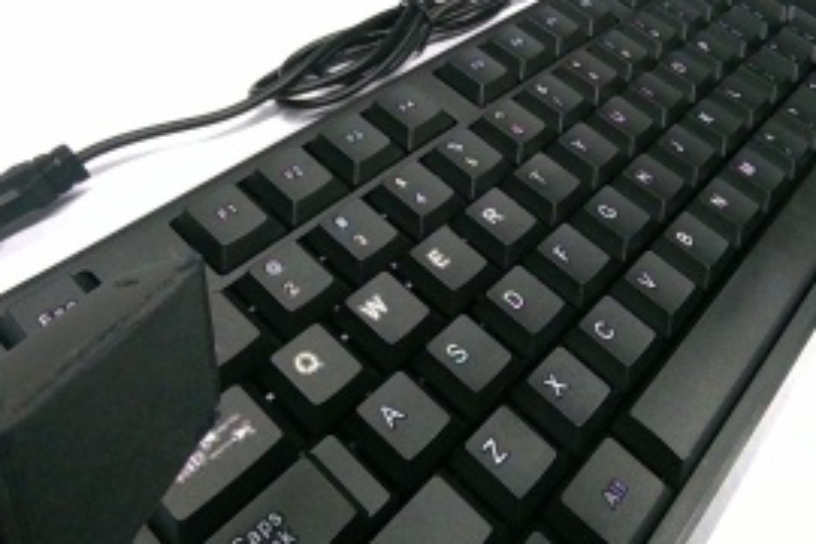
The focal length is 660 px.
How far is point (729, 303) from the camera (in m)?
0.157
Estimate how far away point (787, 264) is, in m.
0.168
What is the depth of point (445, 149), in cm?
16.9
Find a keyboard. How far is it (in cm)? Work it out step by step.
Pixel: (530, 258)
Endpoints: (437, 59), (694, 538)
Apparent span = √((694 - 437)² + (538 - 59)²) = 544 px
Real span ≈ 14.0 cm
Depth = focal length · real span / apparent span = 660 · 14.0 / 544 = 17.0 cm
